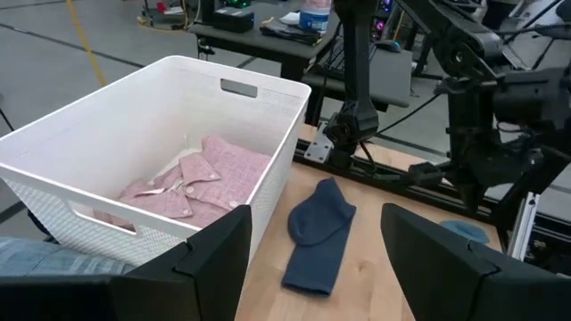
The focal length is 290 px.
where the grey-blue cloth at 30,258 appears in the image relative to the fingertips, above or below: below
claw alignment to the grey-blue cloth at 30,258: left 30.1 centimetres, then down 15.5 centimetres
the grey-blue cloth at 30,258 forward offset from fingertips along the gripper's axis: 16.9 centimetres
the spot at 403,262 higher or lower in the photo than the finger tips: lower
